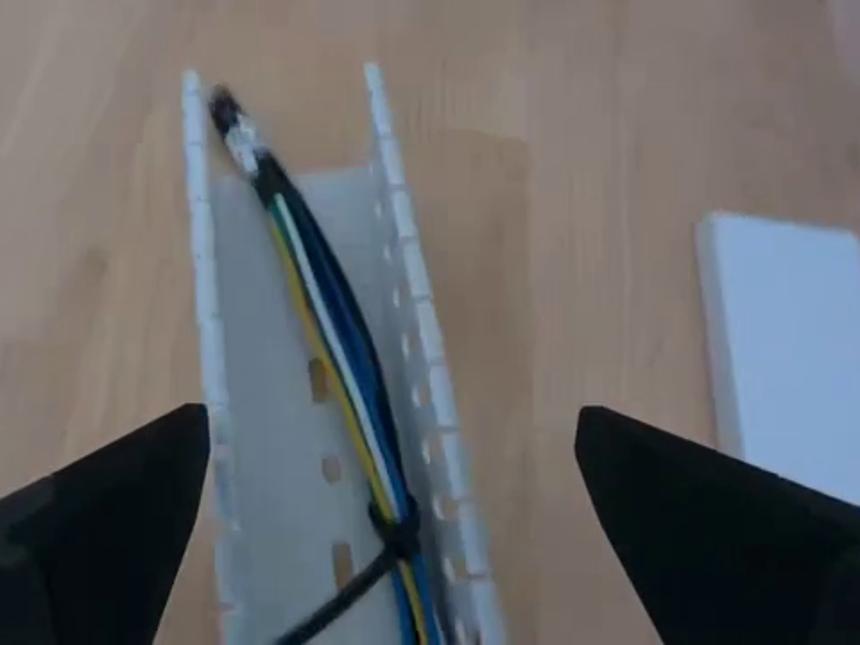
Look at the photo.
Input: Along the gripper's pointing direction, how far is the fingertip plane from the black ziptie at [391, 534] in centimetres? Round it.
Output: 3 centimetres.
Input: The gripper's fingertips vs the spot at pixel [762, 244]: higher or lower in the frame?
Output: Lower.
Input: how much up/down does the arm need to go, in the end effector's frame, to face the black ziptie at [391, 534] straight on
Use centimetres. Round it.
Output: Down: 5 centimetres.
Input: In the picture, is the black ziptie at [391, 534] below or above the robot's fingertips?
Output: Below.
